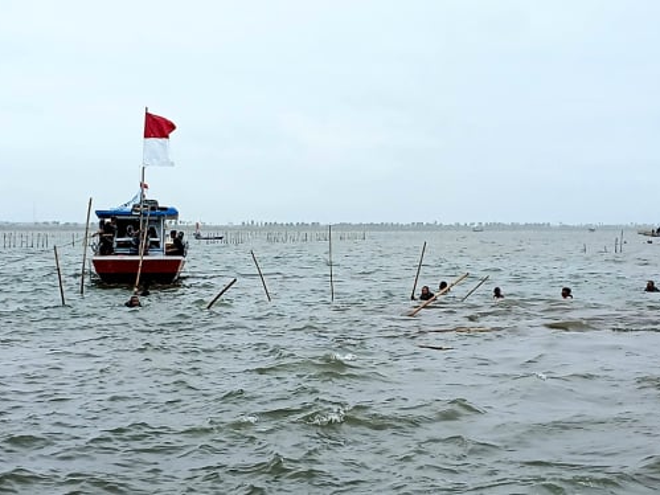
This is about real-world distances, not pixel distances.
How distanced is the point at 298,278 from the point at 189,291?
10.2m

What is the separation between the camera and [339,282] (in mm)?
35941

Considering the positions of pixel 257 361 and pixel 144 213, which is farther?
pixel 144 213

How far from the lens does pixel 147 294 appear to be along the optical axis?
2671 centimetres

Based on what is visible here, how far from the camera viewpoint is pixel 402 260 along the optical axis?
62.2m

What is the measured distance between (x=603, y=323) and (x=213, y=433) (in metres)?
13.6

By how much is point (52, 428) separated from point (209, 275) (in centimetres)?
2980

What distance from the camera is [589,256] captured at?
68.2 meters

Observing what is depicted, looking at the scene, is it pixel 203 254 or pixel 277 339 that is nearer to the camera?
pixel 277 339

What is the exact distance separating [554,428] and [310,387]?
13.2 feet

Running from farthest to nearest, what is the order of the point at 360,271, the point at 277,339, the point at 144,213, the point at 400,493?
1. the point at 360,271
2. the point at 144,213
3. the point at 277,339
4. the point at 400,493

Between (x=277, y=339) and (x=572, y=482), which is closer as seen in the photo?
(x=572, y=482)

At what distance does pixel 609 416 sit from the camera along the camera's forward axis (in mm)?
10355

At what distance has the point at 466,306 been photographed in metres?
24.6

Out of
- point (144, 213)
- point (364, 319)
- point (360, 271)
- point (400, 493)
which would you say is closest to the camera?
point (400, 493)

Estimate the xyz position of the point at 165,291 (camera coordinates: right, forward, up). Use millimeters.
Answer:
(-6199, 28551, -1676)

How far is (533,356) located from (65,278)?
27491 mm

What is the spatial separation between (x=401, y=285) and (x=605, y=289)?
8.58 m

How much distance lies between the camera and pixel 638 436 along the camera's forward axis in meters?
9.39

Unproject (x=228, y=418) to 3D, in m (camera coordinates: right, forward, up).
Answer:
(-1.38, 10.23, -2.32)

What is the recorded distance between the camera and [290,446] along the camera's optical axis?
29.5ft

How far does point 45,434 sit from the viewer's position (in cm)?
937

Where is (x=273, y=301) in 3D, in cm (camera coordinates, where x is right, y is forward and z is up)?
(-201, 2675, -190)
